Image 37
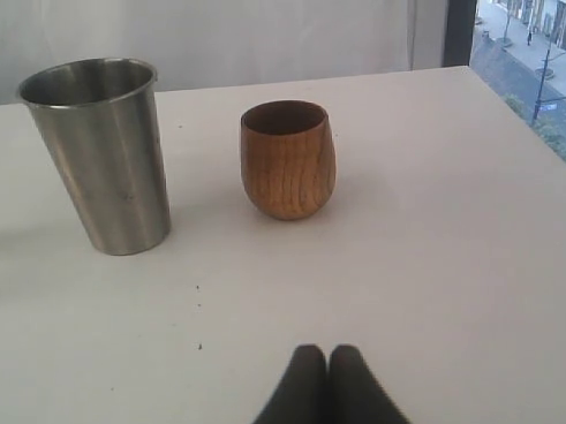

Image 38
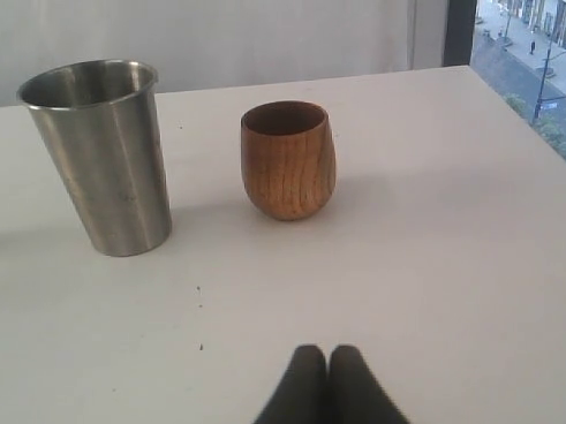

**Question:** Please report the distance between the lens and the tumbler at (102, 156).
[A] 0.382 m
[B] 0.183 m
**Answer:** A

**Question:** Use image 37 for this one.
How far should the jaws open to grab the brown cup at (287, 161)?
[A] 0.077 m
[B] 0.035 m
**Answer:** A

